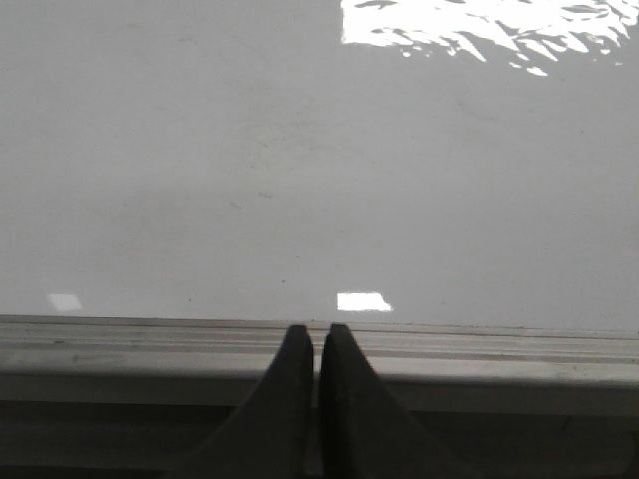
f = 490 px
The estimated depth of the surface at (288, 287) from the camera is 189 millimetres.
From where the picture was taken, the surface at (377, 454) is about 68 millimetres away.
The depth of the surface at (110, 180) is 190 millimetres.
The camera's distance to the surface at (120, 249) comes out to 190 millimetres.
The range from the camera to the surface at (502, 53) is 191 millimetres.
